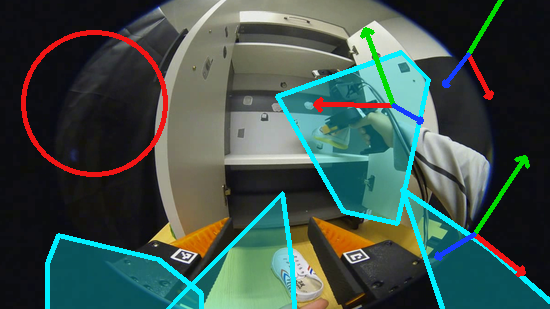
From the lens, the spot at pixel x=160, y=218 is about fifty-eight centimetres away.
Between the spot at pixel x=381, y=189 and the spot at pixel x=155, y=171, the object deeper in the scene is the spot at pixel x=155, y=171.
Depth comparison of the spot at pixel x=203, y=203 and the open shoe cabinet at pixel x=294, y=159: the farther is the open shoe cabinet at pixel x=294, y=159.
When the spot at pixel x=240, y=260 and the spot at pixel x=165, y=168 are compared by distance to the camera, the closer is the spot at pixel x=165, y=168.
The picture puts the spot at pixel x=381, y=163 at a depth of thirty-six centimetres.
